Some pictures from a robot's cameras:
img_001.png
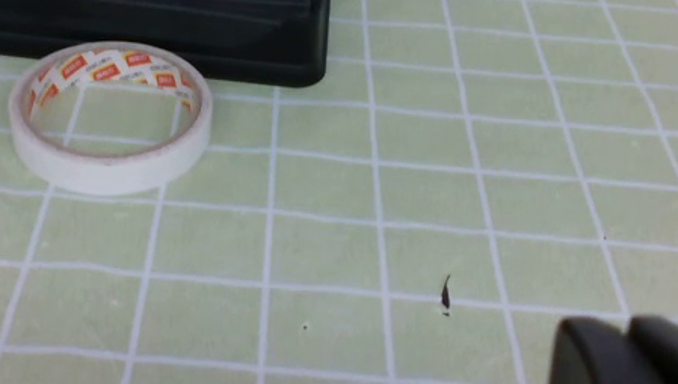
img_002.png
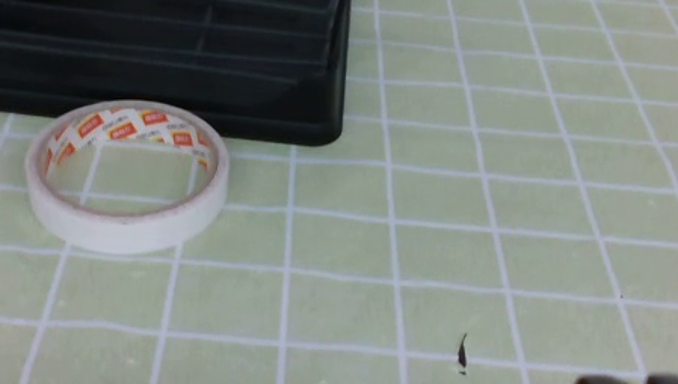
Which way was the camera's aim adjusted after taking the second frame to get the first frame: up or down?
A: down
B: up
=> A
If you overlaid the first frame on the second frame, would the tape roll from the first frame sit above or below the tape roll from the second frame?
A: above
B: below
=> A
